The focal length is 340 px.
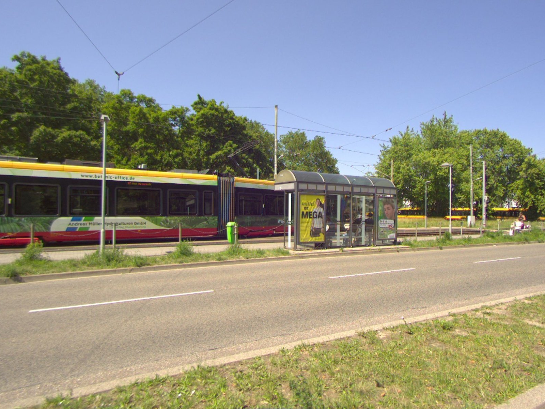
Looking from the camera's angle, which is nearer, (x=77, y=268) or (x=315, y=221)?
(x=77, y=268)

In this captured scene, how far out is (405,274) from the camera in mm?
8384

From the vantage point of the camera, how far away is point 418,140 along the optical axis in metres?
74.3

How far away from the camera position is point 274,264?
401 inches

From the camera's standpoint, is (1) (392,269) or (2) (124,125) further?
(2) (124,125)

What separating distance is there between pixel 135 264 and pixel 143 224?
22.2ft

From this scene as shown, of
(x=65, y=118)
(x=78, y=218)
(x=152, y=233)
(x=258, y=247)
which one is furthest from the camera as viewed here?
(x=65, y=118)

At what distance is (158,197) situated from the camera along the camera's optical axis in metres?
16.0

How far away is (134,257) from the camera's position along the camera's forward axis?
31.5ft

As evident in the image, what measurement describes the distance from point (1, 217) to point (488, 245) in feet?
70.8

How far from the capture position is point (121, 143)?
36750mm

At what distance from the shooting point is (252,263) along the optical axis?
33.4ft

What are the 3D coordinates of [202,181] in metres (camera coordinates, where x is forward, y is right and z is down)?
(17.15, -3.59, -1.13)

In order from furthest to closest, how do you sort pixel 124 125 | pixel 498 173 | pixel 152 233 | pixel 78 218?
pixel 498 173
pixel 124 125
pixel 152 233
pixel 78 218

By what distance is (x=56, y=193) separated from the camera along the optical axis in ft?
44.7

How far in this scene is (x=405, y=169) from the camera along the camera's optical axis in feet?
213

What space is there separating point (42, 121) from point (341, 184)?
30.8 meters

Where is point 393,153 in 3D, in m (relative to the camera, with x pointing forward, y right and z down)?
(67.09, 24.23, -9.70)

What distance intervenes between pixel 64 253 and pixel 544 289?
1221 centimetres

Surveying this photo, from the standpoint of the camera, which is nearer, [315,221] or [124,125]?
[315,221]

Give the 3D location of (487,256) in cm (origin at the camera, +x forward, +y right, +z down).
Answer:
(1213, 777, 180)

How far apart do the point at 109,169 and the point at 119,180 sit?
0.58 meters

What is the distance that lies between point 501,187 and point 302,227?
78.2 metres
